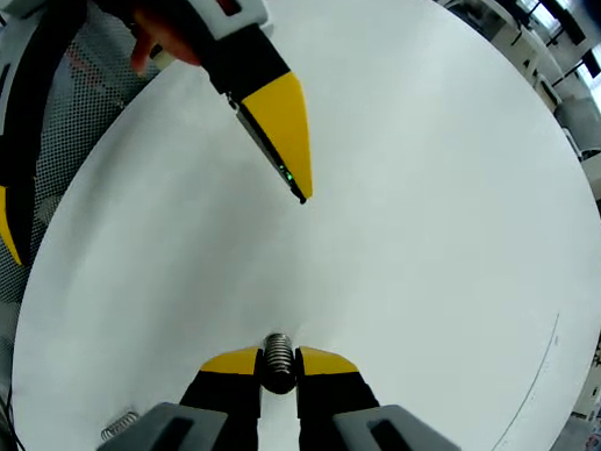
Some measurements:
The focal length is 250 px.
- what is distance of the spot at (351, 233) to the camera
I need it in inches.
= 6.4
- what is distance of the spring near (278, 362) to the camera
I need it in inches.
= 3.8
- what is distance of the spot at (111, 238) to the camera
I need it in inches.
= 5.5
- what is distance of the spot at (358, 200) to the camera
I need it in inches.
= 6.6
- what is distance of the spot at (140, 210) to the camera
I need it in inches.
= 5.7
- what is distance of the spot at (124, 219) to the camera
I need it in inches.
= 5.6
